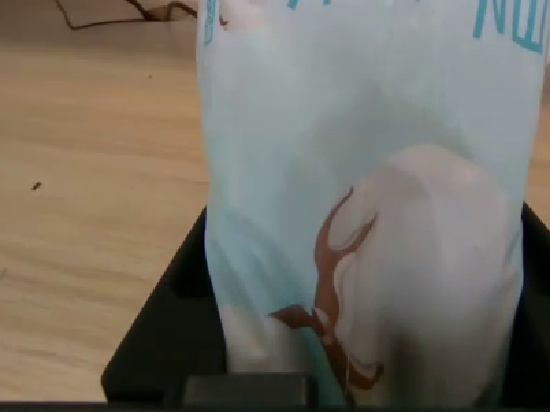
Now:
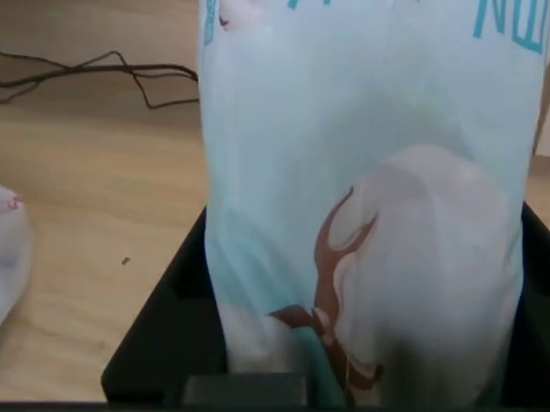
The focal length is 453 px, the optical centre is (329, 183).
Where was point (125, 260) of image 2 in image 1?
[36, 185]
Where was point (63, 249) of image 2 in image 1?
out of view
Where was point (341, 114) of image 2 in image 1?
moved
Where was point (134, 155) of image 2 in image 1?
[49, 77]
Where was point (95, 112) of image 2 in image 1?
[3, 32]
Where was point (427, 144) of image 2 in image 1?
moved
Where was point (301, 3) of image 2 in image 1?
moved
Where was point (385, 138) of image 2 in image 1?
moved
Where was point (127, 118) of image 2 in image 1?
[42, 38]
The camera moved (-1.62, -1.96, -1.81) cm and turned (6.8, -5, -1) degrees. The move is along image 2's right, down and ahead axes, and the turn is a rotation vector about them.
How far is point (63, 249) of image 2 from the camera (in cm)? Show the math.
Same point in image 1: out of view, so can't triangulate
Depth ~ 30.5 cm
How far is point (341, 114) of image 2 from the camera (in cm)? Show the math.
Same point in image 1: it moved, so can't triangulate
Depth ~ 6.6 cm
